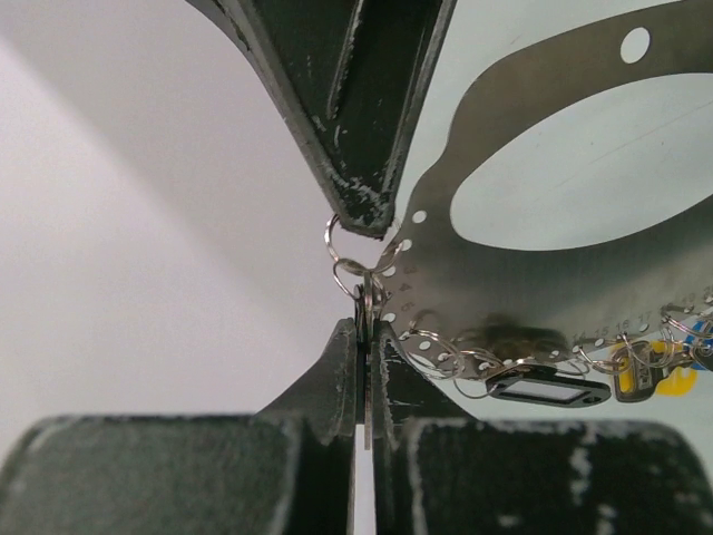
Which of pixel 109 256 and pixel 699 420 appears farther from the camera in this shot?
pixel 109 256

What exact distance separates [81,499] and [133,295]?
2.307 feet

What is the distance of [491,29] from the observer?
0.60 metres

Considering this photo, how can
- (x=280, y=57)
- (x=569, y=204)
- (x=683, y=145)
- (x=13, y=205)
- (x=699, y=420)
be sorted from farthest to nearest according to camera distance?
1. (x=13, y=205)
2. (x=569, y=204)
3. (x=683, y=145)
4. (x=699, y=420)
5. (x=280, y=57)

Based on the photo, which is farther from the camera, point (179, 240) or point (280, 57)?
point (179, 240)

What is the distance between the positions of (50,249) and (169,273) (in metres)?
0.15

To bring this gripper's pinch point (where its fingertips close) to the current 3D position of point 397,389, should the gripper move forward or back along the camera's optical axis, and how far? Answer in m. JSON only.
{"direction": "back", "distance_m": 0.060}

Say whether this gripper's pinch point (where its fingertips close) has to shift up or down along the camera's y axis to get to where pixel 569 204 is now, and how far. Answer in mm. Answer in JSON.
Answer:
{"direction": "up", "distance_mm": 78}

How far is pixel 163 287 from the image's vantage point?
68.6cm

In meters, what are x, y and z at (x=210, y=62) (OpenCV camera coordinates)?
(-0.230, -0.322, 0.760)

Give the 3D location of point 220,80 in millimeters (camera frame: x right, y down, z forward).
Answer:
(-214, -294, 761)

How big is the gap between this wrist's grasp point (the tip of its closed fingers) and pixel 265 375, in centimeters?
60.0

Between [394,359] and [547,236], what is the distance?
402 mm

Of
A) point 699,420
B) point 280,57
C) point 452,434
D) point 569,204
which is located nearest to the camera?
point 452,434

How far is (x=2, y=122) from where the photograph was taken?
0.65 metres

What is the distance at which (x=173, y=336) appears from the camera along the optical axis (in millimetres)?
681

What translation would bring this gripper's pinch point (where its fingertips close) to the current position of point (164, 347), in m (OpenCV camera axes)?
(-0.270, 0.092, 0.526)

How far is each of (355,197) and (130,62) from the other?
0.73 metres

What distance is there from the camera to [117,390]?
64.7 centimetres

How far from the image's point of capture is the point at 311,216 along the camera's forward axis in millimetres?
777

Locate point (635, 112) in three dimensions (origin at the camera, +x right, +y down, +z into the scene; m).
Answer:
(0.229, -0.127, 0.382)

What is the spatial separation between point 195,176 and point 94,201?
140 mm

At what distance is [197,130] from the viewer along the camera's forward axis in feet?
2.42

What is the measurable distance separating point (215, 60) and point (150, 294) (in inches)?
14.99

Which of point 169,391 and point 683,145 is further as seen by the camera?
point 169,391

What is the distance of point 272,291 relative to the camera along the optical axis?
738 mm

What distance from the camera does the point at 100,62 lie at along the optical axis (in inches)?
27.68
